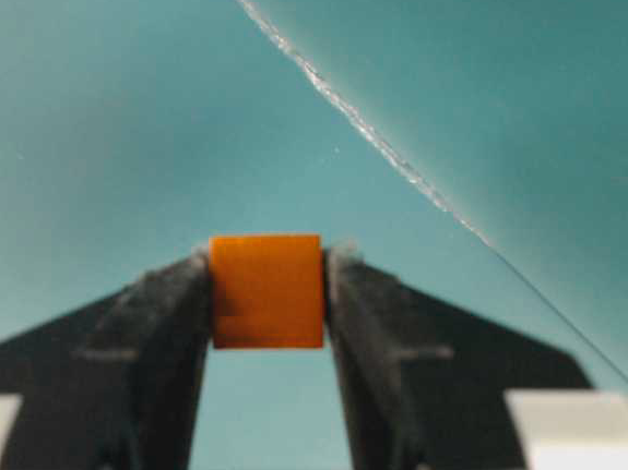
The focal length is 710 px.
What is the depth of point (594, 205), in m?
0.29
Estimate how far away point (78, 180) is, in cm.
31.3
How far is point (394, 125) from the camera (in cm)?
30.5
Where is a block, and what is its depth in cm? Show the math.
Pixel: (265, 290)
Edge pixels: (265, 234), (268, 348)
Size in pixels = sqrt((268 - 265)^2 + (348 - 234)^2) = 114 px
Real size ≈ 2.3 cm
Depth = focal length * real size / size in pixels = 710 * 2.3 / 114 = 14.3 cm
